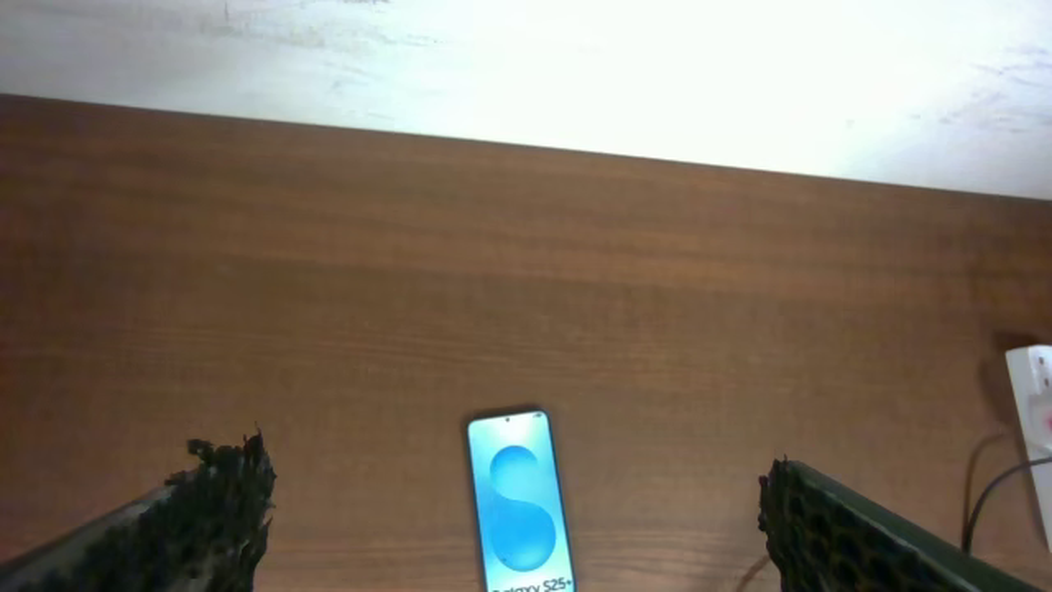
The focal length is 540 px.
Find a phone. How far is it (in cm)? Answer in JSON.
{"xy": [523, 536], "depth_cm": 45.1}
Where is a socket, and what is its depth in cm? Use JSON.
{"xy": [1028, 359], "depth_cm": 55.2}
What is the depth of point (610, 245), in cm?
54.9
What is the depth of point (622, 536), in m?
0.469
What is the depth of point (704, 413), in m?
0.511
